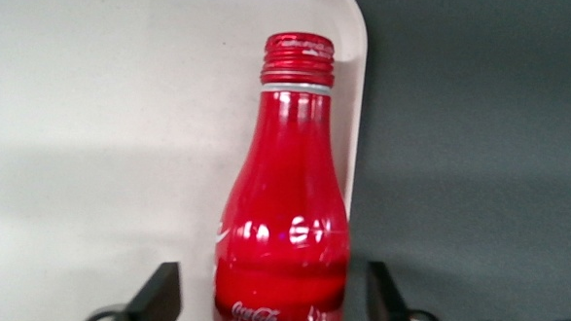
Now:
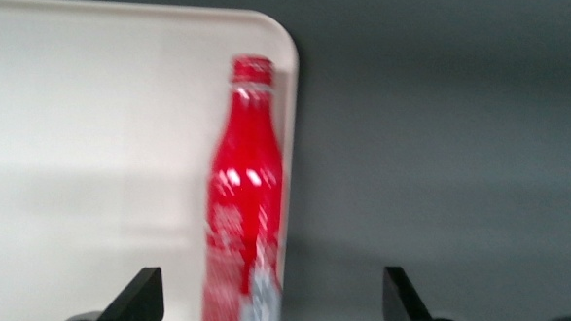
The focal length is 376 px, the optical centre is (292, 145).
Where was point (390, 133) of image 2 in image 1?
[501, 156]
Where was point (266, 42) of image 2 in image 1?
[316, 11]
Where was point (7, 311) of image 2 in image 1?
out of view
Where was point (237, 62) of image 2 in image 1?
[279, 38]
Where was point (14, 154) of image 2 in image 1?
out of view
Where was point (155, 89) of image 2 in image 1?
[146, 79]
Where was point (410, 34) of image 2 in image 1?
[536, 5]
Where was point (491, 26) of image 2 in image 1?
out of view
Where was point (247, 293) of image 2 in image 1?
out of view
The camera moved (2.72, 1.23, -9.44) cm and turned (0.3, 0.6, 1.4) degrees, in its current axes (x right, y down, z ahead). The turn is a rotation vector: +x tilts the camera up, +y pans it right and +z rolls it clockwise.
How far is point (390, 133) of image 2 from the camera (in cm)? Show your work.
Match in image 1: (501, 156)
Lens distortion: small
Corrected for the turn = (501, 156) rotated by (-0.3, -0.6, -1.4) degrees = (496, 153)
Parallax in x = 496 - 390 = 106 px
Pixels from centre = 496 - 292 = 204 px
Depth = (focal length · move right - pixels from centre · move ahead) / parallax = (376 · 2.72 - 204 · (-9.44)) / 106 = (1022.72 - (-1925.76)) / 106 = 2948.48 / 106 = 27.8 cm
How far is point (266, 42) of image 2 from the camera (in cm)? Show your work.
Match in image 1: (316, 11)
Lens distortion: small
Corrected for the turn = (316, 11) rotated by (-0.3, -0.6, -1.4) degrees = (309, 13)
Parallax in x = 309 - 266 = 43 px
Pixels from centre = 309 - 292 = 17 px
Depth = (focal length · move right - pixels from centre · move ahead) / parallax = (376 · 2.72 - 17 · (-9.44)) / 43 = (1022.72 - (-160.48)) / 43 = 1183.2 / 43 = 27.5 cm
